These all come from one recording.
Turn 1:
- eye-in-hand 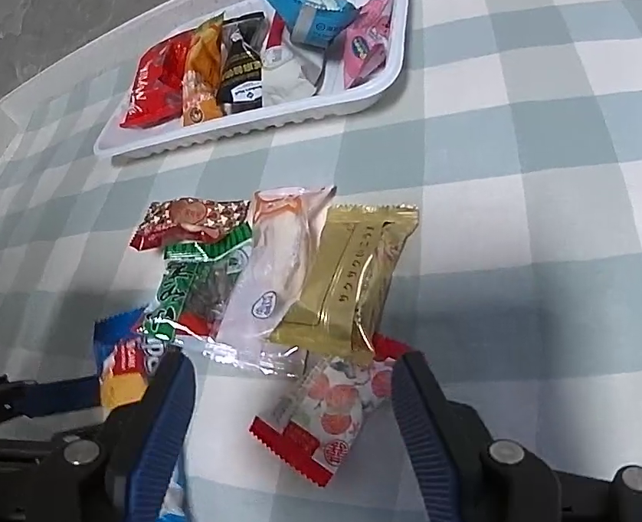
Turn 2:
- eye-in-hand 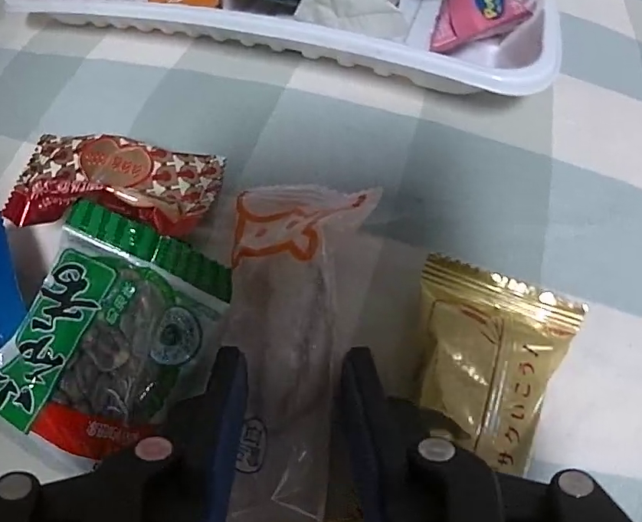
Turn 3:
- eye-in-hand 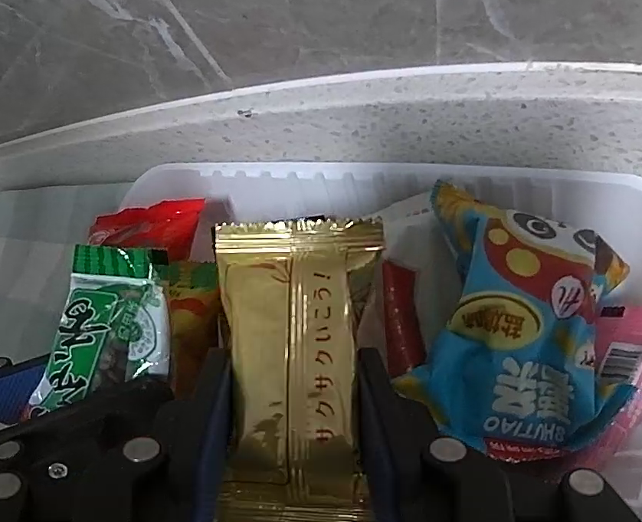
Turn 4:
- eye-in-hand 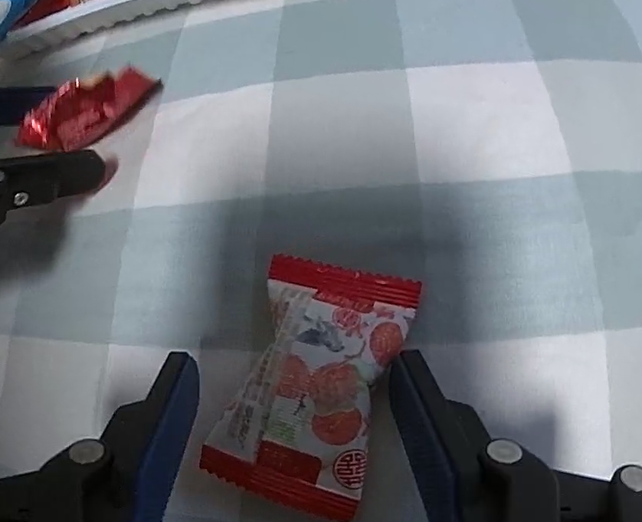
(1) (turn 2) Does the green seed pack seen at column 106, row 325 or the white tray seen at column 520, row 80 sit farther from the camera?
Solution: the white tray
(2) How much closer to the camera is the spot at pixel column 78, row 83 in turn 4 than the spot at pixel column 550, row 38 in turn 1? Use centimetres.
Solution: 9cm
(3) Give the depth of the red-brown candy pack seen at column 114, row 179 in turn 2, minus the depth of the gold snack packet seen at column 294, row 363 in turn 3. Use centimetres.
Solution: 3cm
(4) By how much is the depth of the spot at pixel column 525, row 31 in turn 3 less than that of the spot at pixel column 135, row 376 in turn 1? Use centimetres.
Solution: 7cm
